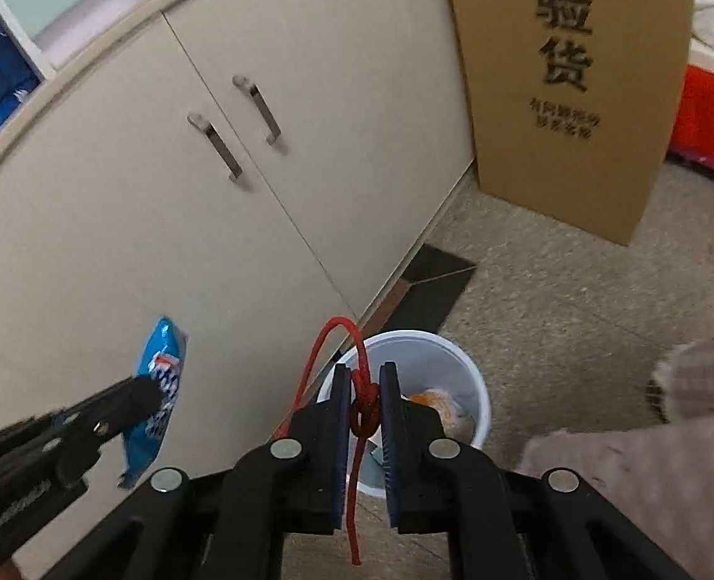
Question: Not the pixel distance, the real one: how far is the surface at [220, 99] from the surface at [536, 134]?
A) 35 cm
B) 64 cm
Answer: B) 64 cm

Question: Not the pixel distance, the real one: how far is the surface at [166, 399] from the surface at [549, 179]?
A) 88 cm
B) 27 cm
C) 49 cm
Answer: A) 88 cm

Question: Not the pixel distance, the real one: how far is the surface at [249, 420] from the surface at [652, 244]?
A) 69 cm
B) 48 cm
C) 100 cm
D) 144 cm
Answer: C) 100 cm

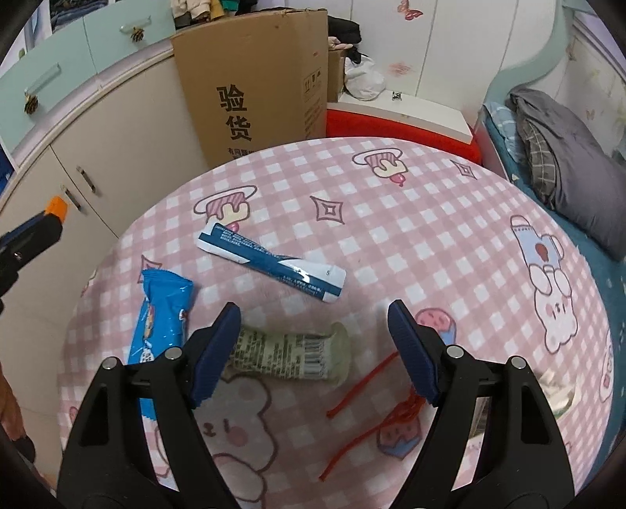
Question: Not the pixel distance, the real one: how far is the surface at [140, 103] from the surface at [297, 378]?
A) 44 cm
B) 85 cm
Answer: B) 85 cm

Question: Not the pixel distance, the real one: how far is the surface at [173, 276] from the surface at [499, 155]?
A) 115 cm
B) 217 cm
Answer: A) 115 cm

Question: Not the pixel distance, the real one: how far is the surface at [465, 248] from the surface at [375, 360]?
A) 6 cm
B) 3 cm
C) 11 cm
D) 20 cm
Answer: C) 11 cm

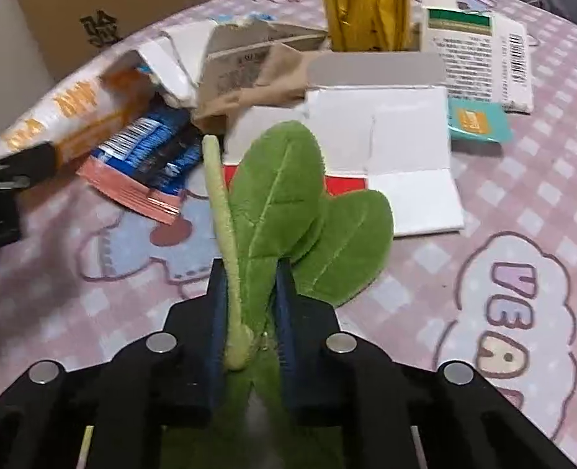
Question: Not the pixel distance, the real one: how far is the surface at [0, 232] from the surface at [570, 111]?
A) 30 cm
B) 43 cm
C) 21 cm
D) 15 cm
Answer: A) 30 cm

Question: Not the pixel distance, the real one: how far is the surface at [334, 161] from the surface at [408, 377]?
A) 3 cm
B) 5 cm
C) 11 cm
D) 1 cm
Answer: C) 11 cm

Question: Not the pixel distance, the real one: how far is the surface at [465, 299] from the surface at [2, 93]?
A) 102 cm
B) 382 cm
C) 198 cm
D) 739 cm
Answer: A) 102 cm

